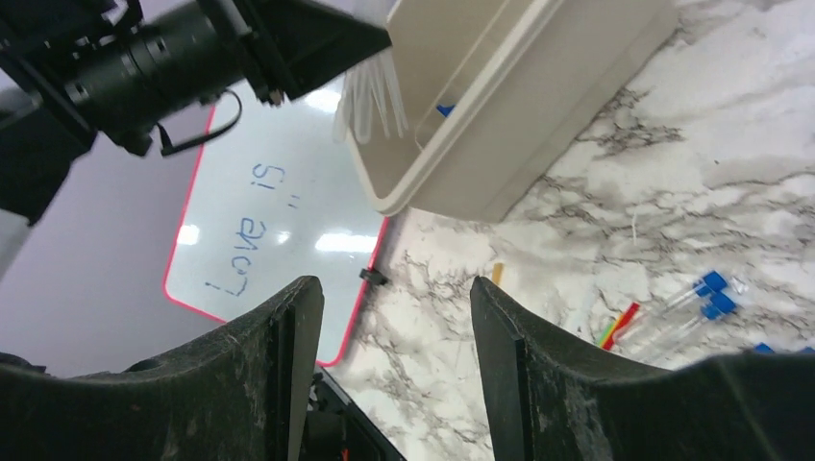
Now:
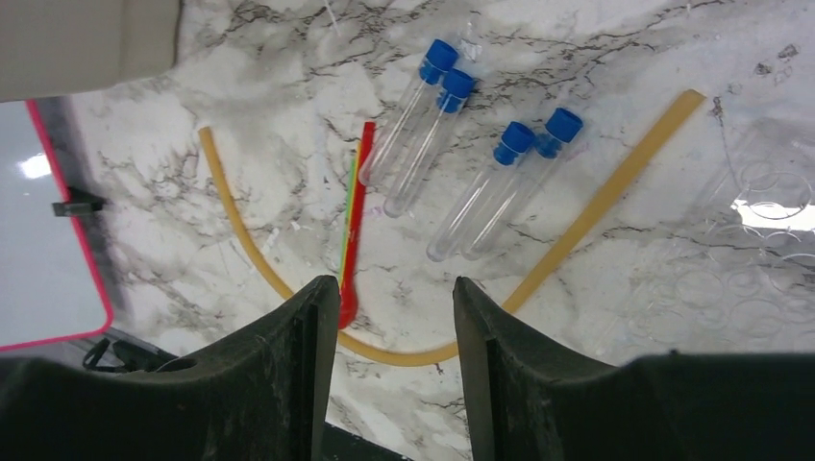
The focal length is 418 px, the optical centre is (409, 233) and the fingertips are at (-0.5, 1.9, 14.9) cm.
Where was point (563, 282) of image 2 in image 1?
out of view
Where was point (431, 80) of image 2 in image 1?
[701, 293]
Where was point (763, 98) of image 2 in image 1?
out of view
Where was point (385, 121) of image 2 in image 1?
[649, 308]
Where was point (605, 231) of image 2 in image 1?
out of view
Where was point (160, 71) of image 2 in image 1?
[489, 221]
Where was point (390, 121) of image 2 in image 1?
[654, 309]
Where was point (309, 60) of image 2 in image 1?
[604, 251]
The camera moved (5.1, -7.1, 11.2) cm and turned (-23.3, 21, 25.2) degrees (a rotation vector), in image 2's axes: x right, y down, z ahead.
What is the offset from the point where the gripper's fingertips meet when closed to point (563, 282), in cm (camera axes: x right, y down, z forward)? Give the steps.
In image 1: out of view, so can't triangulate
Depth by eye ≈ 20.1 cm
Right of the camera = (x - centre x) × depth / focal length = (563 - 409) × 20.1 / 418 = 7.4 cm
Down from the camera = (y - centre y) × depth / focal length = (282 - 233) × 20.1 / 418 = 2.4 cm
Offset = (right, down, depth) - fingertips = (7.4, 2.4, 20.1) - (-0.5, 1.9, 14.9) = (7.9, 0.5, 5.2) cm
Between the fingers? no
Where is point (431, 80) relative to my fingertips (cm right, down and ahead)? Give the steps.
In image 1: (701, 293)
Lens distortion: too large to triangulate
Depth by eye ≈ 18.9 cm
Right of the camera = (x - centre x) × depth / focal length = (431 - 409) × 18.9 / 418 = 1.0 cm
Down from the camera = (y - centre y) × depth / focal length = (80 - 233) × 18.9 / 418 = -6.9 cm
Offset = (right, down, depth) - fingertips = (1.0, -6.9, 18.9) - (-0.5, 1.9, 14.9) = (1.5, -8.8, 4.0) cm
Between the fingers? no
